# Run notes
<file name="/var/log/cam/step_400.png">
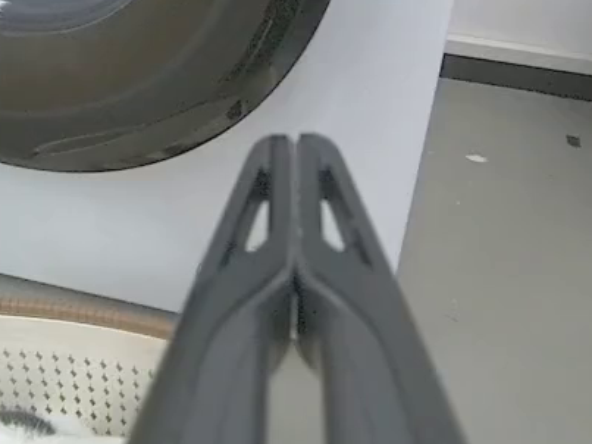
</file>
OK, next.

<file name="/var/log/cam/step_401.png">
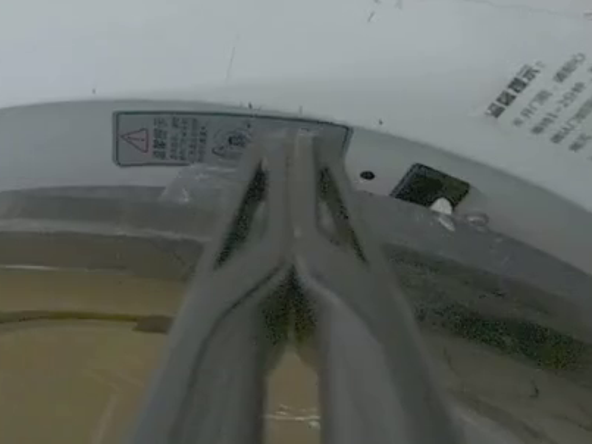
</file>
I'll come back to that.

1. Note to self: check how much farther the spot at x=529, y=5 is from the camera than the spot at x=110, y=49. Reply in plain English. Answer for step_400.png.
461 mm, approximately.
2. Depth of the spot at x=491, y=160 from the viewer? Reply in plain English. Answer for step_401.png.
Approximately 215 mm.
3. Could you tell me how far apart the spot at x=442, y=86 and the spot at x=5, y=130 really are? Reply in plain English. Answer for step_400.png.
I'd say 679 mm.
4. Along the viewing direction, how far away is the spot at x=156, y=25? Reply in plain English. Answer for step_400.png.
440 mm from the camera.
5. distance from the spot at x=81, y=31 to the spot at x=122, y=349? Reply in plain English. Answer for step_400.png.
Around 240 mm.
